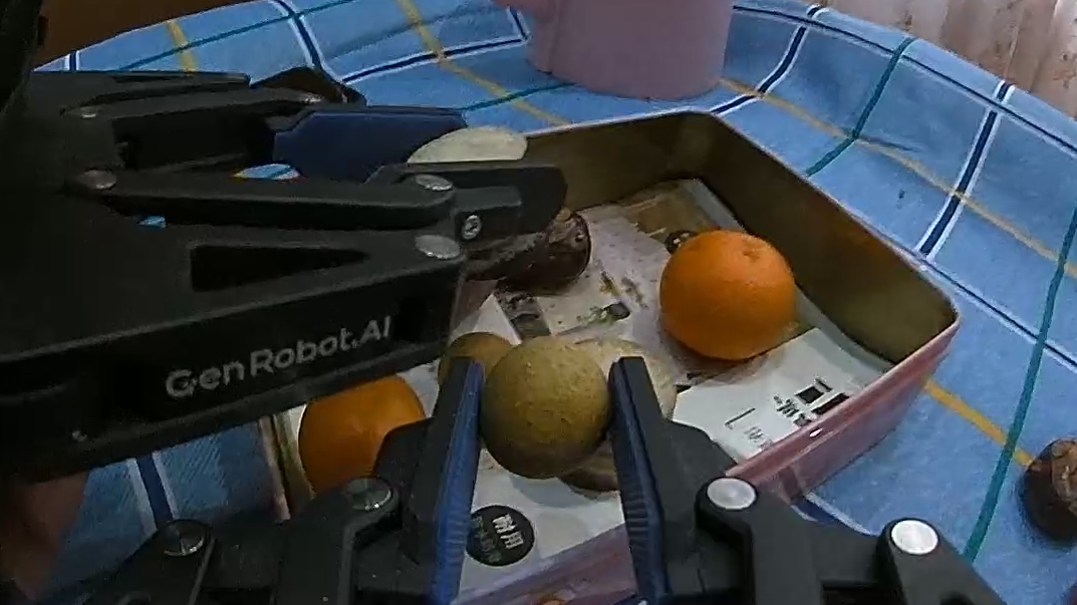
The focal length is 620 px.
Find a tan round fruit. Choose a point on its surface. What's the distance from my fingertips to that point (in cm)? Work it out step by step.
Where the fingertips would meet: pixel (544, 385), depth ≈ 12.9 cm
Tan round fruit: pixel (546, 421), depth ≈ 10.6 cm
Ahead = object depth - fingertip depth = 10.6 - 12.9 = -2.3 cm
Right of the fingertips ≈ 0.0 cm
Down from the fingertips ≈ 0.0 cm
Total distance = √(ahead² + right² + down²) = √((-2.3)² + 0.0² + 0.0²) = 2.3 cm
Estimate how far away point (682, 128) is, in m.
0.262
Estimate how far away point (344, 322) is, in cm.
7.6
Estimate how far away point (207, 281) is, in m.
0.071
